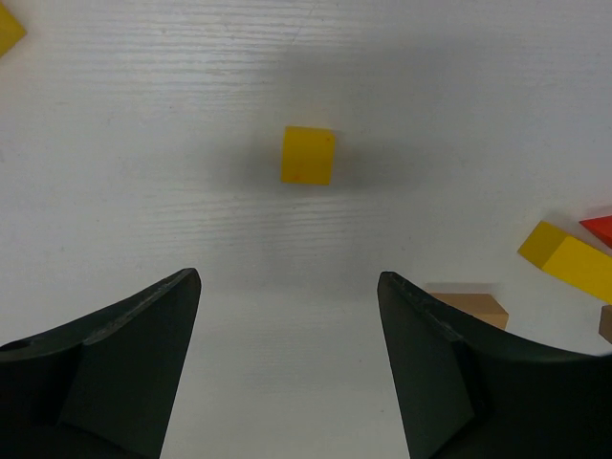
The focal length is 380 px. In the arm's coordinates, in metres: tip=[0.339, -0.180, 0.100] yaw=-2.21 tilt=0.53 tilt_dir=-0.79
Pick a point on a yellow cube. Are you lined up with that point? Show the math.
Yellow cube: at (15, 29)
Spot straight below the gripper: (281, 217)
Error right in the picture: about -0.123 m
Error up in the picture: about 0.097 m
Picture right, in the arm's axes = (cos(yaw), sin(yaw)) = (cos(-2.21), sin(-2.21)) = (-0.597, -0.803)
Picture up, in the arm's axes = (-sin(yaw), cos(yaw)) = (0.803, -0.597)
Move = error right * picture right + error up * picture up = -0.123 * (-0.597, -0.803) + 0.097 * (0.803, -0.597) = (0.151, 0.041) m
Target = tip + move = (0.339, -0.180) + (0.151, 0.041) = (0.490, -0.139) m
Distance to move = sqrt(0.151^2 + 0.041^2) = 0.156 m
Lined up (within 0.02 m)? 0.156 >= 0.02, so no
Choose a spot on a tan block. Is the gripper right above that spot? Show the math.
Tan block: at (479, 305)
Spot straight below the gripper: (281, 217)
Error right in the picture: about 0.126 m
Error up in the picture: about -0.057 m
Picture right, in the arm's axes = (cos(yaw), sin(yaw)) = (cos(-2.21), sin(-2.21)) = (-0.597, -0.803)
Picture up, in the arm's axes = (-sin(yaw), cos(yaw)) = (0.803, -0.597)
Move = error right * picture right + error up * picture up = 0.126 * (-0.597, -0.803) + (-0.057) * (0.803, -0.597) = (-0.121, -0.067) m
Target = tip + move = (0.339, -0.180) + (-0.121, -0.067) = (0.218, -0.247) m
Distance to move = sqrt((-0.121)^2 + (-0.067)^2) = 0.138 m
Lined up (within 0.02 m)? 0.138 >= 0.02, so no
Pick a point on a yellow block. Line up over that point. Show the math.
Yellow block: at (307, 147)
Spot straight below the gripper: (281, 217)
Error right in the picture: about 0.013 m
Error up in the picture: about 0.043 m
Picture right, in the arm's axes = (cos(yaw), sin(yaw)) = (cos(-2.21), sin(-2.21)) = (-0.597, -0.803)
Picture up, in the arm's axes = (-sin(yaw), cos(yaw)) = (0.803, -0.597)
Move = error right * picture right + error up * picture up = 0.013 * (-0.597, -0.803) + 0.043 * (0.803, -0.597) = (0.027, -0.036) m
Target = tip + move = (0.339, -0.180) + (0.027, -0.036) = (0.366, -0.216) m
Distance to move = sqrt(0.027^2 + (-0.036)^2) = 0.045 m
Lined up to begin with (within 0.02 m)? 0.045 >= 0.02, so no
